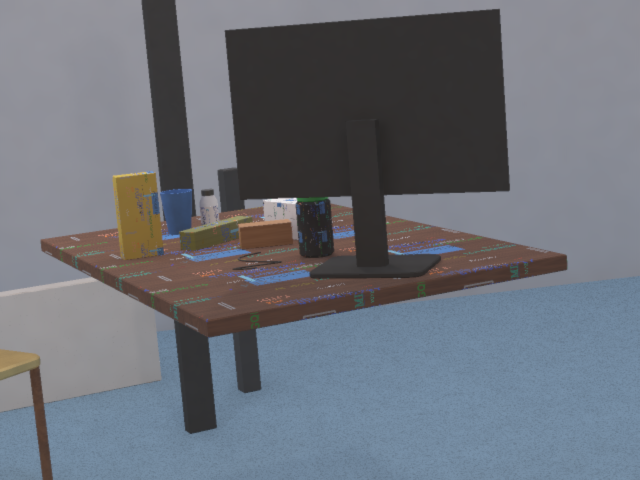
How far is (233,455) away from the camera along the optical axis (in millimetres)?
4066

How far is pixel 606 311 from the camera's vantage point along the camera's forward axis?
547.6 cm

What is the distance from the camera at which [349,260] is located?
2538 mm

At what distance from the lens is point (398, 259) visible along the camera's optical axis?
2508 mm

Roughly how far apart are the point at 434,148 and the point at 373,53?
8.04 inches

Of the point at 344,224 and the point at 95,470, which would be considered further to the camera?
the point at 95,470

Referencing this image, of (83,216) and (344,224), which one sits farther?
(83,216)

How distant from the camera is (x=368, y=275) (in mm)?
2406

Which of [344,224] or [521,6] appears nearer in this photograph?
[344,224]

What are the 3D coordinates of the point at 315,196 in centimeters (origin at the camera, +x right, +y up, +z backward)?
(-0.8, 8.2, -249.7)

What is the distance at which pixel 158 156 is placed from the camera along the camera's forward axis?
164.38 inches

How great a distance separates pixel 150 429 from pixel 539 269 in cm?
223.8

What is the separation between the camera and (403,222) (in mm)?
2983

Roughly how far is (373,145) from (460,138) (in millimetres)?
157

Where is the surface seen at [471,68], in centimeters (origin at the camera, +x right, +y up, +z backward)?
(26.8, 30.3, -235.6)

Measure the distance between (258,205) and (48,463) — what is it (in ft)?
7.56

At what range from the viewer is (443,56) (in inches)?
93.25
